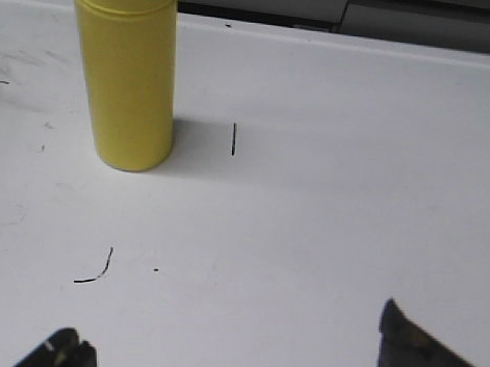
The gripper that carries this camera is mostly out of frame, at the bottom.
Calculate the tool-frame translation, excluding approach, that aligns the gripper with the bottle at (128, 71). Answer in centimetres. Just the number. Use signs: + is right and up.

(-6.5, 4.5)

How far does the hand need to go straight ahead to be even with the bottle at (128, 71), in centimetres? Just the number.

24.1

